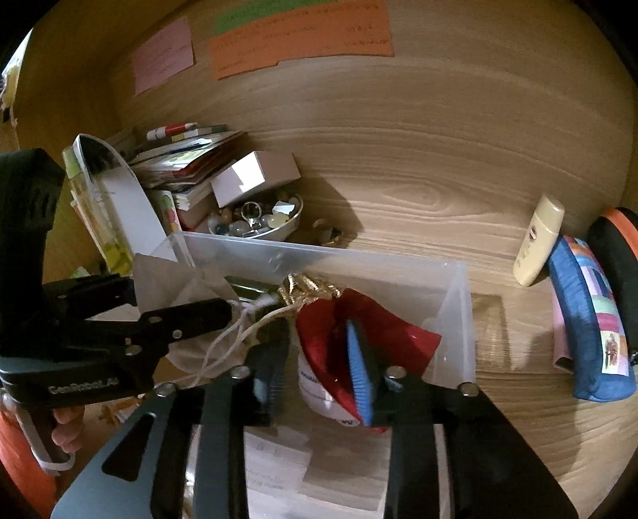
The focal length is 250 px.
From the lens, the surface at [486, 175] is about 19.2 cm away.
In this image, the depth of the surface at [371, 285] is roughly 17.2 cm.
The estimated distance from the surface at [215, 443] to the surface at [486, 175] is 28.1 cm.
